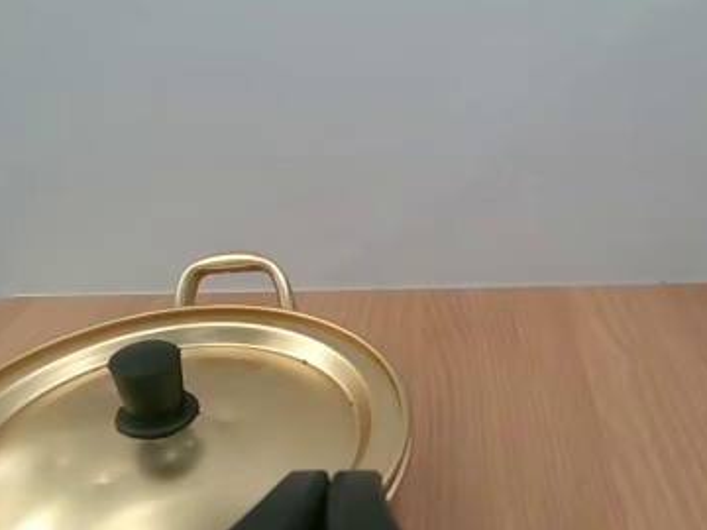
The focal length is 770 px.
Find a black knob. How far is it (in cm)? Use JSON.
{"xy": [150, 389], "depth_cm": 23.8}
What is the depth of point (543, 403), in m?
0.38
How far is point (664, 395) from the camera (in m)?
0.39
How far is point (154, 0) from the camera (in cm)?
41.8
